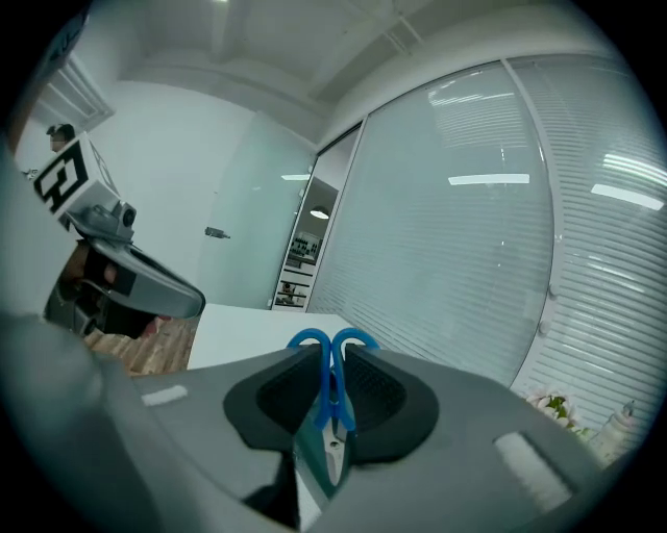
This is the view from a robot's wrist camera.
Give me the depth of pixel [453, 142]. 49.6 centimeters
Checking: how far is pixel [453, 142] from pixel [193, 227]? 200.7 centimeters
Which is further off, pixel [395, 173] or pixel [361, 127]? pixel [361, 127]
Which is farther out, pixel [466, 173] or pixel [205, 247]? pixel [205, 247]
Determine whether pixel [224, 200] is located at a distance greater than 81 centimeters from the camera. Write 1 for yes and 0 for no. 1
